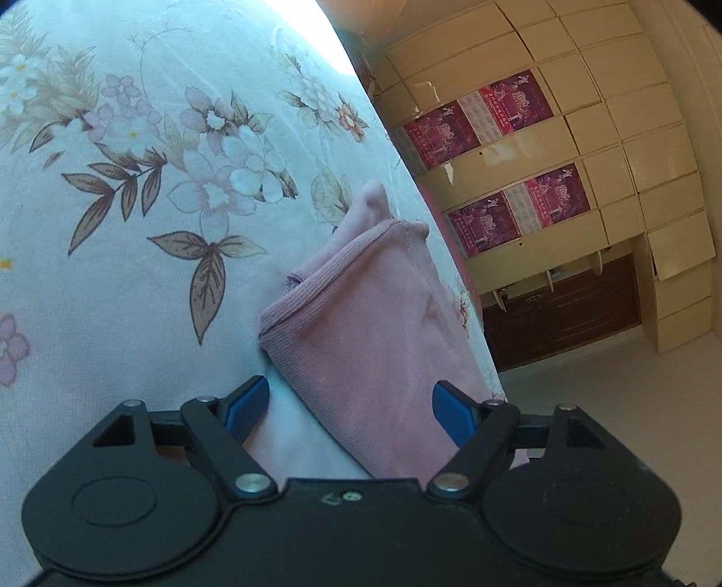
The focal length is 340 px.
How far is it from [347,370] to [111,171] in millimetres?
155

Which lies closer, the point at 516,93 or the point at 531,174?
the point at 516,93

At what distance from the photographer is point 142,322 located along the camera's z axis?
4.19 inches

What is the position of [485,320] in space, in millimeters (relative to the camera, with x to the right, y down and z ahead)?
(1295, 124, 3133)

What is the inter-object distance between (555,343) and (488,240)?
1533mm

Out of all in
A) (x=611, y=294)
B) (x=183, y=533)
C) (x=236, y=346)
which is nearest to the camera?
(x=183, y=533)

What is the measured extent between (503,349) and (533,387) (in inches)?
20.52

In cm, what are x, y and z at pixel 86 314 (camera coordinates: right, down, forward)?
(-9.0, 0.2, 8.7)

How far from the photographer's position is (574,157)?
73.04 inches

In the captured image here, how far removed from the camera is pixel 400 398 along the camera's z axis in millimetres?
221

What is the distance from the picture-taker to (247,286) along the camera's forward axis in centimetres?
15.8

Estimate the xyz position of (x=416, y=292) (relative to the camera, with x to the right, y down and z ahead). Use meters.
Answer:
(0.057, -0.013, 0.302)

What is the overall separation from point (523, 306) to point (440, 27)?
2558 mm

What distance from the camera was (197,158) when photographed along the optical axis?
14.8 cm

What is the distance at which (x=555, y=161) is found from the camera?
1.93 meters

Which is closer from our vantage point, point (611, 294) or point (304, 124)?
point (304, 124)

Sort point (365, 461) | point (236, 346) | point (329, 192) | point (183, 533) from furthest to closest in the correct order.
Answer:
point (329, 192)
point (365, 461)
point (236, 346)
point (183, 533)

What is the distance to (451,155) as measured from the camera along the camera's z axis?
2.19 meters

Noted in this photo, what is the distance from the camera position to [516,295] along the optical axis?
2942mm

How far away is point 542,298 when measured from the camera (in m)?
2.88

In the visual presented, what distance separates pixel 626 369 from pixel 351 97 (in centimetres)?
339.4

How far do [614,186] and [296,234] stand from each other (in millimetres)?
2675

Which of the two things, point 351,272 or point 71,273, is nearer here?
point 71,273
